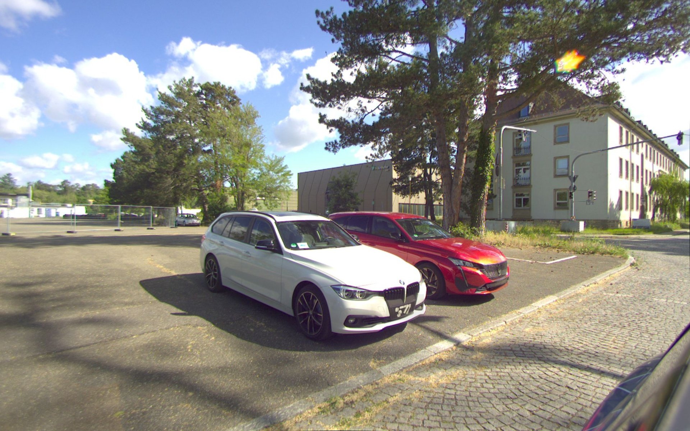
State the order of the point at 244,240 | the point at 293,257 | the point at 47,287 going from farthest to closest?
the point at 47,287
the point at 244,240
the point at 293,257

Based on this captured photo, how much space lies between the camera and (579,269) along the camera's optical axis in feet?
31.6

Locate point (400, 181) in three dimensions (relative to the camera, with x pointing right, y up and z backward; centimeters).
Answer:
(747, 360, -4453)

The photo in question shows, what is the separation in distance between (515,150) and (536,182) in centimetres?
451

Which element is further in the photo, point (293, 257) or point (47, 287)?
point (47, 287)

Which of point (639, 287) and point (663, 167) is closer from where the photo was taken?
point (639, 287)

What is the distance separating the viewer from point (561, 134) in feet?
128

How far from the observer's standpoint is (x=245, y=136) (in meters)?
44.7

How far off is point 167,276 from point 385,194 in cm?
5234

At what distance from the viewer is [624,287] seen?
759 centimetres

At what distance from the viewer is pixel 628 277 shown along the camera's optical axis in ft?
29.1

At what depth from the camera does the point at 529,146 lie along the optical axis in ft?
136

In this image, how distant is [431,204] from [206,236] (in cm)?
4388

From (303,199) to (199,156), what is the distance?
33.4 m

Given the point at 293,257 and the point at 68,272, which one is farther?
the point at 68,272

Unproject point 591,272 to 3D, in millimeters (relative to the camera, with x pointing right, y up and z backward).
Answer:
(6544, -1534, -9289)

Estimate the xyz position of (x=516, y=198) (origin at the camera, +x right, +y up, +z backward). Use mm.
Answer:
(21033, 1455, -42631)

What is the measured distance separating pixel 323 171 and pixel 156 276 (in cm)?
6405

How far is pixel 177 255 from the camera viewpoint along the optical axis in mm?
10299

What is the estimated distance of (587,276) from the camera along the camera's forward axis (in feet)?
29.2

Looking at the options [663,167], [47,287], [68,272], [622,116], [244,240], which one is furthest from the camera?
[663,167]

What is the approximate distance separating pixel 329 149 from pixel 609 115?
32742 mm

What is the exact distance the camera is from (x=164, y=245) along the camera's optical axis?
43.1 feet
